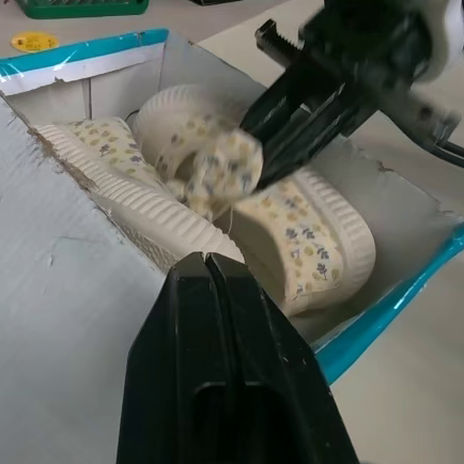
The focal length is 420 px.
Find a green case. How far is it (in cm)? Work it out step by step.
Pixel: (39, 4)
Opposite edges: (19, 3), (148, 3)
Size in pixels = 148 - 19 = 129 px
Physical size: about 15.1 cm
Distance from the camera = focal length * physical size / size in pixels = 420 * 15.1 / 129 = 49.2 cm
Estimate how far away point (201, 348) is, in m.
0.062
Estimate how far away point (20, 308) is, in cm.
15.4
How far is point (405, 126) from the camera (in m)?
0.174
